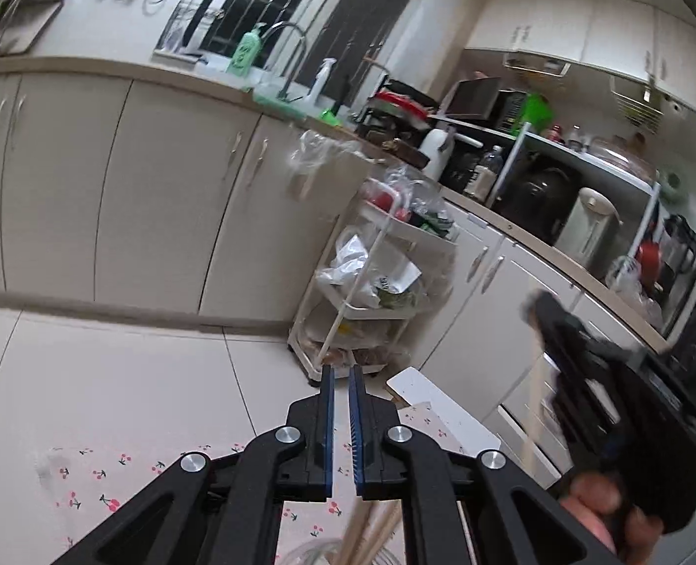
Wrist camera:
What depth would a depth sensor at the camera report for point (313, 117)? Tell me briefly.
I'd estimate 30.3 inches.

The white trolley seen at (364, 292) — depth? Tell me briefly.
Roughly 34.9 inches.

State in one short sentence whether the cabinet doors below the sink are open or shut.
The cabinet doors below the sink are shut.

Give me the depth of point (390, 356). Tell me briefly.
The camera is 45.9 inches from point (390, 356).

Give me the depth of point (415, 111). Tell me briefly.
The camera is 44.8 inches from point (415, 111).

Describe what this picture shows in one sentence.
A black two-jaw gripper is in front of a flower-patterned surface in a kitchen with pale cabinets, a cluttered counter and a white trolley, while a hand with another black gripper is at the right.

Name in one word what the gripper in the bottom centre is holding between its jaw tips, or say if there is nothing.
Nothing

